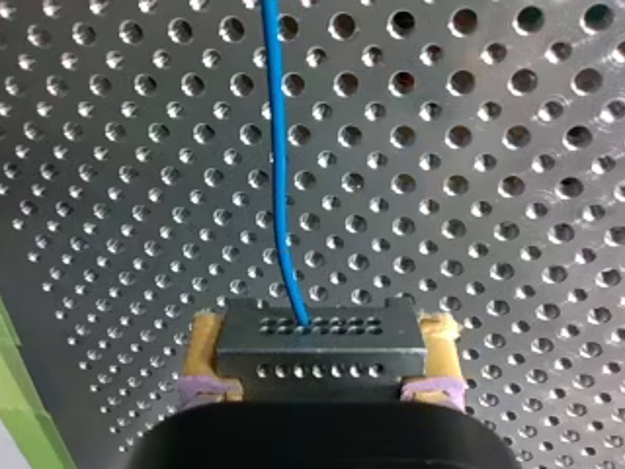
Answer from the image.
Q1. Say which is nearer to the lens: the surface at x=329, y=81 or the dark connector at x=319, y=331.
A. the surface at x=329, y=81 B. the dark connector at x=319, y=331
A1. B

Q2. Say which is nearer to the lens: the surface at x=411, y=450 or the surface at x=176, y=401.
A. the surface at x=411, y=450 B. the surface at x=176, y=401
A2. A

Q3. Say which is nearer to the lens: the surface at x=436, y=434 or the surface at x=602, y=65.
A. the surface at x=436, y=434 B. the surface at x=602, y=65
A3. A

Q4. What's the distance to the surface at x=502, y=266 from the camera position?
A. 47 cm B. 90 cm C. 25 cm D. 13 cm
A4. C

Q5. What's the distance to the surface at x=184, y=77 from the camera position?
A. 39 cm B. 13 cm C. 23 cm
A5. C

